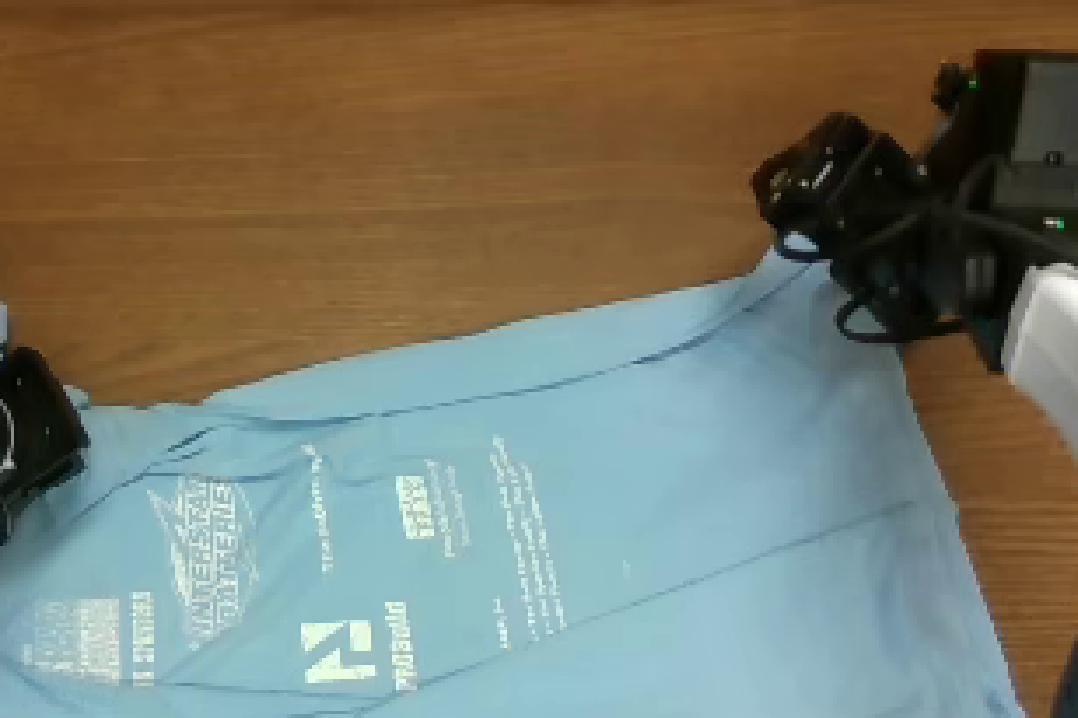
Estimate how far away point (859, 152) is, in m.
0.835
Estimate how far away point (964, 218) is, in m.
0.776
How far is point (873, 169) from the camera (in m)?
0.837
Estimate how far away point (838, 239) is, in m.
0.844
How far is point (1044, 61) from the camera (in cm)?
71.3
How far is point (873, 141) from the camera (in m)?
0.831
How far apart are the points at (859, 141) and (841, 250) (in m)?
0.057
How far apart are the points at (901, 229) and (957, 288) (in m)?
0.120
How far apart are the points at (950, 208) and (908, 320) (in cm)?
9.3
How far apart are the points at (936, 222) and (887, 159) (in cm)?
6.3
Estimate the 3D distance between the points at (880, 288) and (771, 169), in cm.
10.1
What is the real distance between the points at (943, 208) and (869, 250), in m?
0.045
